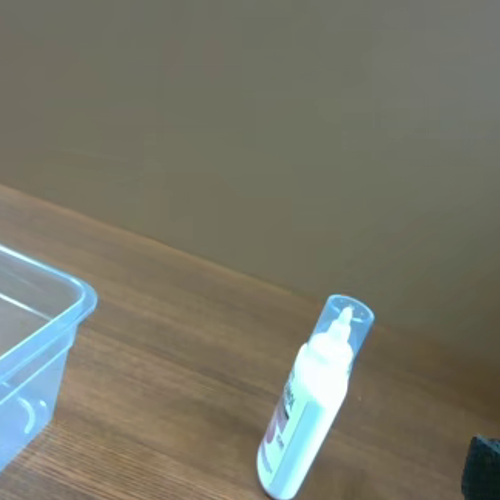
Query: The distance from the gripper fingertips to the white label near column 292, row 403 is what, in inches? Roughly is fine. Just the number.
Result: 9
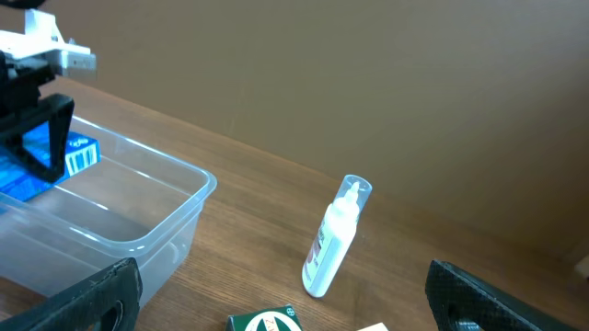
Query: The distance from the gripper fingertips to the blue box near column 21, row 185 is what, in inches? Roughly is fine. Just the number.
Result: 11
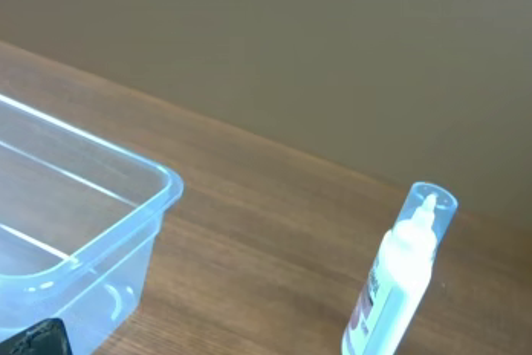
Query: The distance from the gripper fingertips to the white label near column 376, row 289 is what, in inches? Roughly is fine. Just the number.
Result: 9
